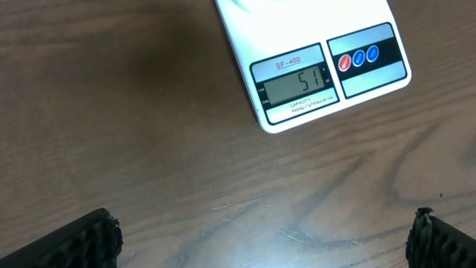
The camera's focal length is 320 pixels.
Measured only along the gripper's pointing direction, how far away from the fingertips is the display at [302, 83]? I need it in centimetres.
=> Around 19.3 centimetres forward.
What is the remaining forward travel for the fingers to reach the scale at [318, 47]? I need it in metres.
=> 0.211 metres ahead.
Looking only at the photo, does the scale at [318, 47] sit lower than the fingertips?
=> No.
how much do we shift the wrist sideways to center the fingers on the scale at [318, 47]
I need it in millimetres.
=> 43 millimetres to the right, more or less.
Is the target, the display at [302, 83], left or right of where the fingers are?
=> Going by the photo, right.
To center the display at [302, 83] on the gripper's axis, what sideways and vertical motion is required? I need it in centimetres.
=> Move the gripper 2.9 centimetres to the right and 2.3 centimetres down.
